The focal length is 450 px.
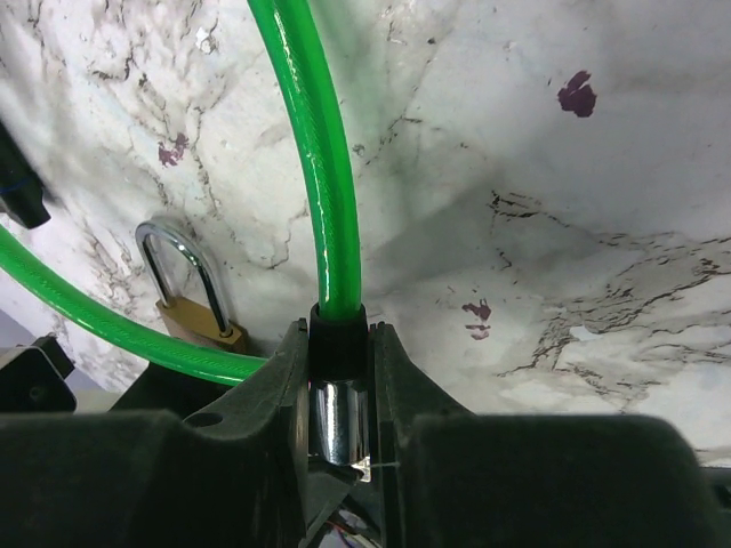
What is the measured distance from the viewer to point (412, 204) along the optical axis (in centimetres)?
13.8

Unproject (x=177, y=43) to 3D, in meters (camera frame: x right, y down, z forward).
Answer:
(-0.059, -0.072, 0.137)

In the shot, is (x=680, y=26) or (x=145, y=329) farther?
(x=145, y=329)

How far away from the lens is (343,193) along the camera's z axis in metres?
0.120

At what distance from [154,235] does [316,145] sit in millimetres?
150

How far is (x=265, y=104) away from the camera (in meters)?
0.138

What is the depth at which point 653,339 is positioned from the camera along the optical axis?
13.1 cm

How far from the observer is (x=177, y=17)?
0.131 meters

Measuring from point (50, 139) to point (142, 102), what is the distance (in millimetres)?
84

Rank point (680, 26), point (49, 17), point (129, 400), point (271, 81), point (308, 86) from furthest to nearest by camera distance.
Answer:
1. point (129, 400)
2. point (49, 17)
3. point (271, 81)
4. point (308, 86)
5. point (680, 26)

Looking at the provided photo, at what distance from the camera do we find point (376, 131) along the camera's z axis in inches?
4.97

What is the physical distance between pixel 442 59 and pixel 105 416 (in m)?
0.101

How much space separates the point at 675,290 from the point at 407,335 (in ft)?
0.319

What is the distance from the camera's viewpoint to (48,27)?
0.523 feet

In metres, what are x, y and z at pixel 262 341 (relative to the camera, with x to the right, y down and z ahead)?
(-0.061, 0.037, 0.256)

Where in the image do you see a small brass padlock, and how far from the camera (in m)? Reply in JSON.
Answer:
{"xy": [197, 311], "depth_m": 0.257}

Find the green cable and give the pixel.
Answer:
[308,160]

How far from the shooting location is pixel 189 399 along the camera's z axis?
9.16 inches

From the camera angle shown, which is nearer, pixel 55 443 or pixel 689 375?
pixel 55 443
